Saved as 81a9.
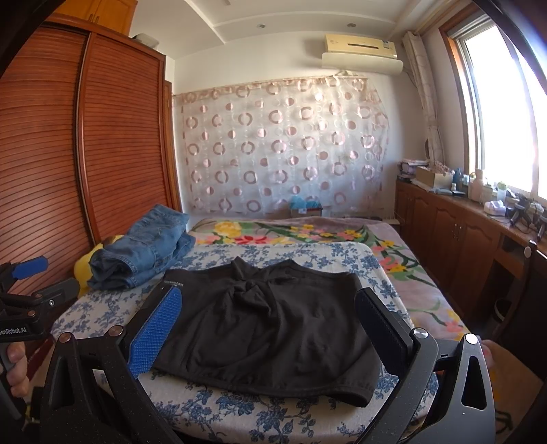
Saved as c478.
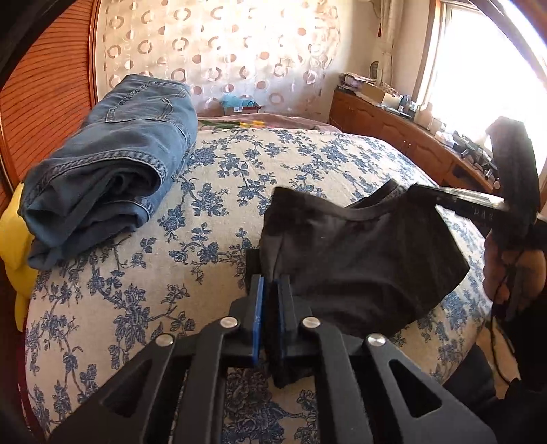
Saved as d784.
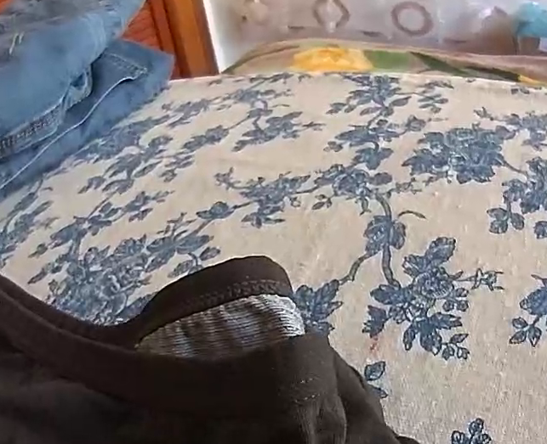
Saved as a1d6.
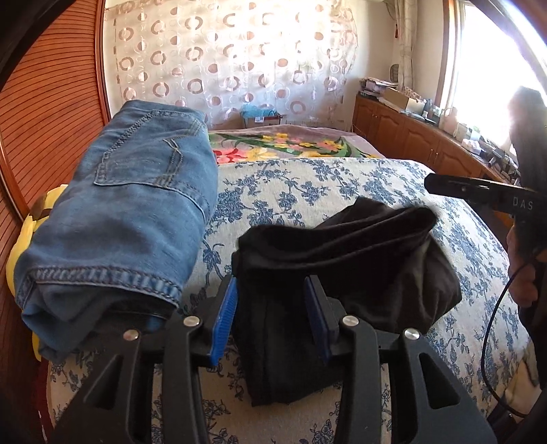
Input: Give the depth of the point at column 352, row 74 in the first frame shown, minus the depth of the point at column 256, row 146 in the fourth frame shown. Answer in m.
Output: 0.60 meters
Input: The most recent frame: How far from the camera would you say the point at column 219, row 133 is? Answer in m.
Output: about 1.13 meters
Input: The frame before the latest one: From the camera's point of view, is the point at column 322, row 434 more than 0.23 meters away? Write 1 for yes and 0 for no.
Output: 0
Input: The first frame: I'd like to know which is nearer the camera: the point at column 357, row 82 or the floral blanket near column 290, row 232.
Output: the floral blanket near column 290, row 232
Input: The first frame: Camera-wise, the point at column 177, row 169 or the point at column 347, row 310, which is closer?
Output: the point at column 347, row 310
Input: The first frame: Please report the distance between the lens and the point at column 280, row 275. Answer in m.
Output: about 0.41 meters
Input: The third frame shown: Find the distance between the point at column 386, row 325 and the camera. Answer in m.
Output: about 0.16 meters
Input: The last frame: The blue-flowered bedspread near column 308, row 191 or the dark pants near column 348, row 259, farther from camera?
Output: the blue-flowered bedspread
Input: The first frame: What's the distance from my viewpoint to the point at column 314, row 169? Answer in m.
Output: about 2.08 meters
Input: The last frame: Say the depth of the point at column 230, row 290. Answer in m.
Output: about 0.10 meters
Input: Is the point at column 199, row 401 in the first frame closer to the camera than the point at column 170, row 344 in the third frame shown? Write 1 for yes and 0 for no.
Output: 0
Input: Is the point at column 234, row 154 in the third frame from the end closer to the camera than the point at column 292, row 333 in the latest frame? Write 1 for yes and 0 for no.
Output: 0
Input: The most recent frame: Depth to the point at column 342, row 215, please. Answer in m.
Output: about 0.23 meters
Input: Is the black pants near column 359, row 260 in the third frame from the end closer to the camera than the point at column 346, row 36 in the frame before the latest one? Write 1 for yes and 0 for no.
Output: 1
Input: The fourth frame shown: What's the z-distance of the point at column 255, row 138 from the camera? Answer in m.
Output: about 1.11 meters
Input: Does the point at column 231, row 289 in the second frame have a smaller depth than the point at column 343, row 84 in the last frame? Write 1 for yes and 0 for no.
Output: 1
